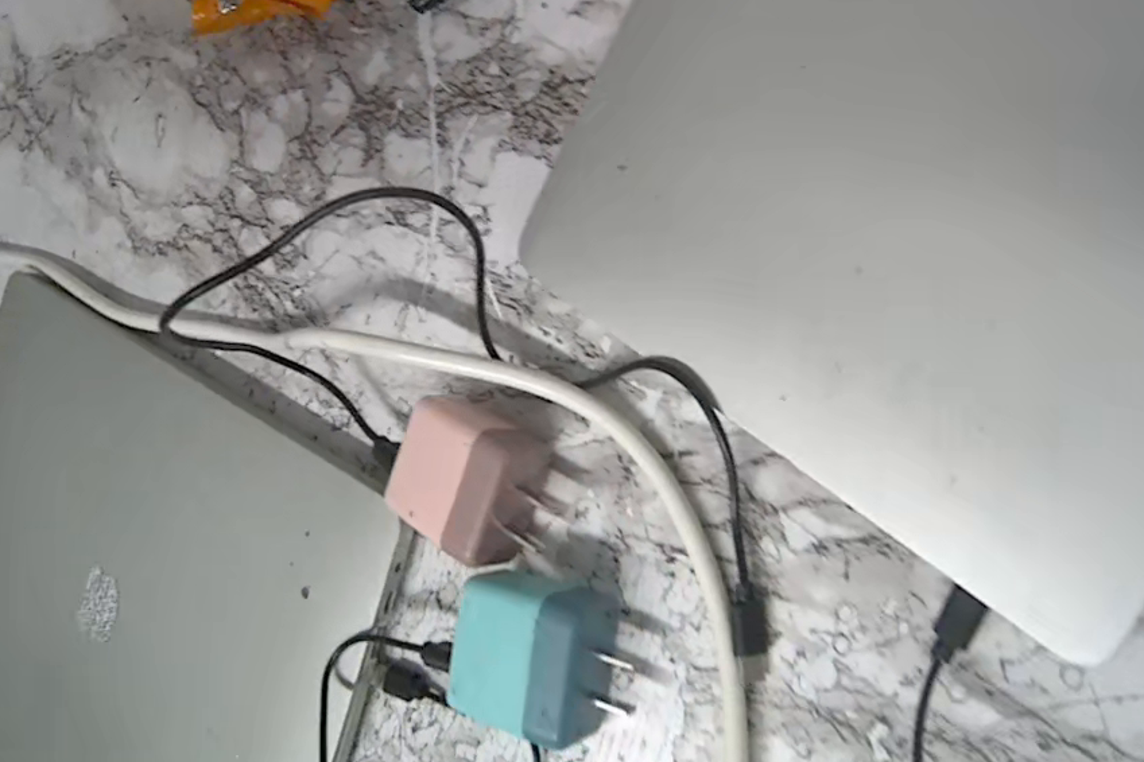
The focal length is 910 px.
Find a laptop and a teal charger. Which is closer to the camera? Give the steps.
Laptop: at (988, 208), depth ≈ 24.3 cm
Teal charger: at (530, 629), depth ≈ 27.7 cm
Depths: 24.3 < 27.7
Closer: laptop
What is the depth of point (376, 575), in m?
0.330
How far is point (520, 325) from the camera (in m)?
0.327
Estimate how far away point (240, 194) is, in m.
0.406
